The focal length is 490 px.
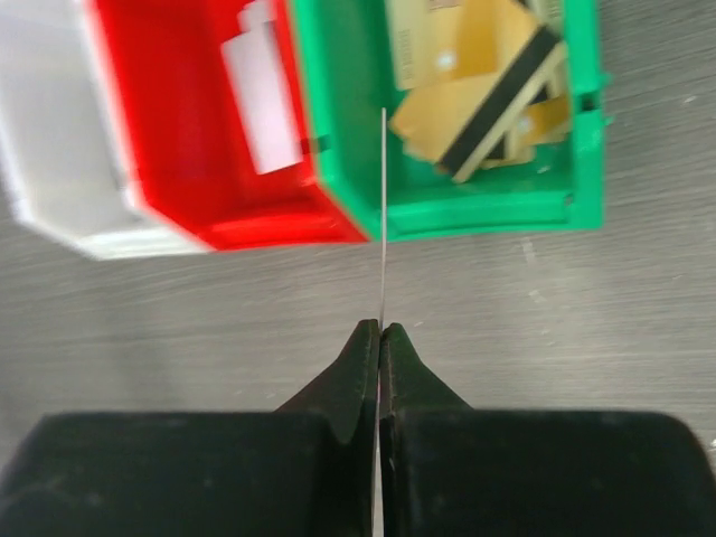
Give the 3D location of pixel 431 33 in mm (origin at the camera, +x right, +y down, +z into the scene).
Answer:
(38, -121, 248)

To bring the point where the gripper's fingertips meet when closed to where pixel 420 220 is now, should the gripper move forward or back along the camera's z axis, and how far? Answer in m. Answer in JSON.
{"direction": "forward", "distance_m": 0.100}

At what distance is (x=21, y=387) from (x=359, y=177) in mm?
528

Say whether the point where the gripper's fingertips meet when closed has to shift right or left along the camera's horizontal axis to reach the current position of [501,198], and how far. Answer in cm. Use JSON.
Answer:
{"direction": "right", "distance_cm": 6.2}

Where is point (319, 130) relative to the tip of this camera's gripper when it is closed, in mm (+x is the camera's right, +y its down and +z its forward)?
(-23, -82, 70)

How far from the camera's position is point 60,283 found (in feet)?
1.556

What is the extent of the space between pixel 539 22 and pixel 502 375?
0.196m

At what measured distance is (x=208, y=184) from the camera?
0.316 meters

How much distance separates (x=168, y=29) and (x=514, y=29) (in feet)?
0.651

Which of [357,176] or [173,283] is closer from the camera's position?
[357,176]

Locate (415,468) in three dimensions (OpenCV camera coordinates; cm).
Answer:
(0.4, 1.4, 3.3)

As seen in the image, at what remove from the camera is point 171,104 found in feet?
0.963

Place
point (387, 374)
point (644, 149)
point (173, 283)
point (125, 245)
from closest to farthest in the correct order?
point (387, 374) < point (644, 149) < point (125, 245) < point (173, 283)

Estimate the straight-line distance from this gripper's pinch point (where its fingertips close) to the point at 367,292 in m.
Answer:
0.174

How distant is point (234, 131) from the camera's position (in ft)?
1.088

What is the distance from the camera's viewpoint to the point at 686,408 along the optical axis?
0.250 m

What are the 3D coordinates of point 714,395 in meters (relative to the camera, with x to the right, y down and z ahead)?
(0.189, 0.067, 0.242)

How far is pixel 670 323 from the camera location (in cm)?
24.3

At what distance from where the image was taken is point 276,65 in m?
0.303

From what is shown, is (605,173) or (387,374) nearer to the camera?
(387,374)

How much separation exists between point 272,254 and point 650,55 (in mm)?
254

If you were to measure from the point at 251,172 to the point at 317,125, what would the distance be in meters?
0.129

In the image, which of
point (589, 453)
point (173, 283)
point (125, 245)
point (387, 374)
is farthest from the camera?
point (173, 283)

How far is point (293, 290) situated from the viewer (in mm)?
350

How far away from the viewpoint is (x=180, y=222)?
0.975 feet

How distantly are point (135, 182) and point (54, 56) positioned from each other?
0.514ft

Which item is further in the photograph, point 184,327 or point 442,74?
point 184,327
